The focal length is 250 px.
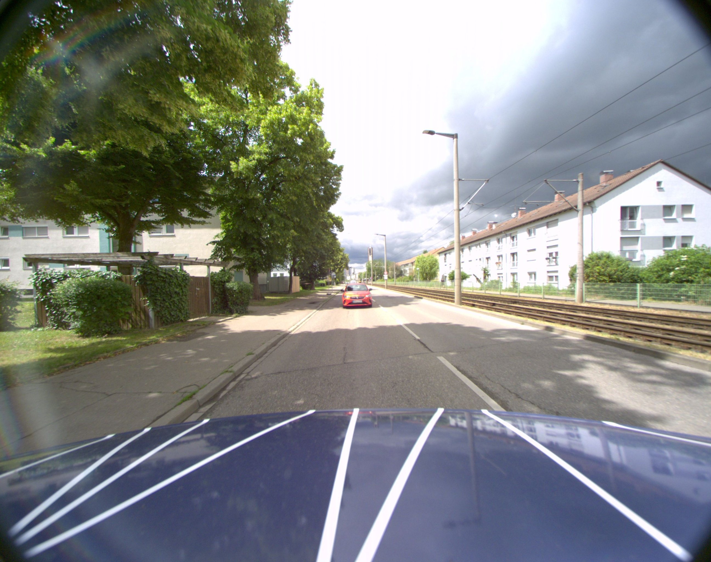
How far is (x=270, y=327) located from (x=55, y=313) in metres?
6.06

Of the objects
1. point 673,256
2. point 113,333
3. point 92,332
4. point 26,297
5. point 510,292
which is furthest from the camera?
point 510,292

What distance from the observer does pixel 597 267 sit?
17.4 metres

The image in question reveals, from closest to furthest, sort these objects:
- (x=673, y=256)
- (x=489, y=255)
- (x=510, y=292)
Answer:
1. (x=673, y=256)
2. (x=510, y=292)
3. (x=489, y=255)

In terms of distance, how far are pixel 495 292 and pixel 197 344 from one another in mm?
28154

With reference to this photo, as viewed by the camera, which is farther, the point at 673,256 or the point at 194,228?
the point at 194,228

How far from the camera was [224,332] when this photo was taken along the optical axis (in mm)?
8120

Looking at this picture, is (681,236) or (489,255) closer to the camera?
(681,236)

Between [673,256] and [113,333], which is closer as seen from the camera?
[113,333]

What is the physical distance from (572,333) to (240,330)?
34.3 ft

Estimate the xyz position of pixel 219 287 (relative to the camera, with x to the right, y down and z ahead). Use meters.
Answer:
(-6.16, 0.18, 11.17)

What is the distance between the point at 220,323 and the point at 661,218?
35549 mm

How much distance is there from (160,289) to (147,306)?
22.9 inches

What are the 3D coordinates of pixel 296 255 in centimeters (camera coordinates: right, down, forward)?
(-572, -268, 2355)

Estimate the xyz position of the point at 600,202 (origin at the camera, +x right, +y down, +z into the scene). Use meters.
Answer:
(21.66, -7.19, 22.19)

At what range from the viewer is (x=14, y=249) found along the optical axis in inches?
825

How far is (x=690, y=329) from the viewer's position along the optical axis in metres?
7.63

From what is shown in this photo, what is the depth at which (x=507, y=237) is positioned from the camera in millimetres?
35758

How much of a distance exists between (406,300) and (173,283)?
15809 millimetres

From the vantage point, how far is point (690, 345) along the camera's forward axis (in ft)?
20.5

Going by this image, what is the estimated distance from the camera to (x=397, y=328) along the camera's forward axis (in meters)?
8.64

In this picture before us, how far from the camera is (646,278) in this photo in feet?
49.1

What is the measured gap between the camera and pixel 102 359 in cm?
504
